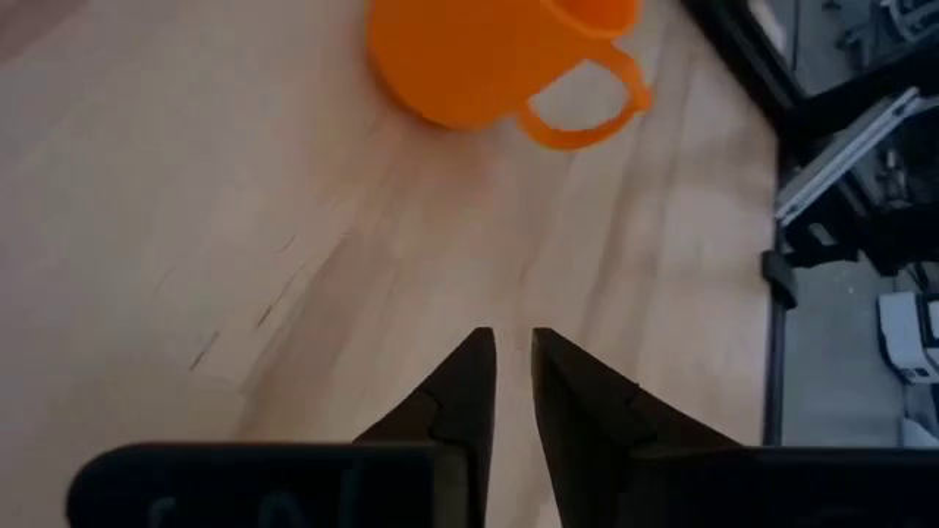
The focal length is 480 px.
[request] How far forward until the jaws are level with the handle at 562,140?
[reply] Looks like 15.3 cm.
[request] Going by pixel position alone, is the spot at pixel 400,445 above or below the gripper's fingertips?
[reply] The spot at pixel 400,445 appears below the gripper's fingertips in the picture.
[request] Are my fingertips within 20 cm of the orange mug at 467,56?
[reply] Yes.
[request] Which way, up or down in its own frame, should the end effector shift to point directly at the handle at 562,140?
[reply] It's up.
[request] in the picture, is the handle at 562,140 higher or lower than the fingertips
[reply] In the picture, the handle at 562,140 appears higher than the fingertips.
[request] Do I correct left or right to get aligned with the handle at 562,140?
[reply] Right!
